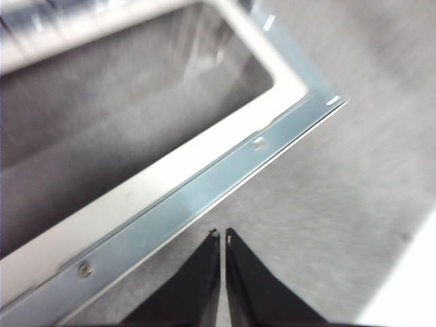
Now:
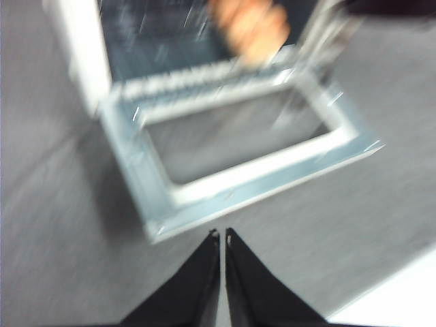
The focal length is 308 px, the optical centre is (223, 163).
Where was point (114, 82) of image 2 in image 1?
out of view
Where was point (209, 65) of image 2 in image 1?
out of view
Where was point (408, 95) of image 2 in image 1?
[357, 18]
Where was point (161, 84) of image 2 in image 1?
out of view
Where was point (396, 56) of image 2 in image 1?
out of view
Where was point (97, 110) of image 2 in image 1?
out of view
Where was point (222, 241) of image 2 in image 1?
on the gripper
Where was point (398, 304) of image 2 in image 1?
out of view
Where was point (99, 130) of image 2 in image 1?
out of view
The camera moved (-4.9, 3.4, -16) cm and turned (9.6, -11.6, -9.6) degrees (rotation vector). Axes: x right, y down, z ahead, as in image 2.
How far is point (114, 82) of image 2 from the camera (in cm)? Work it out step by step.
Match in image 1: out of view, so can't triangulate
Depth ≈ 31.1 cm
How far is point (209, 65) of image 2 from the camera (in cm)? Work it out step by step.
Match in image 1: out of view, so can't triangulate
Depth ≈ 35.9 cm
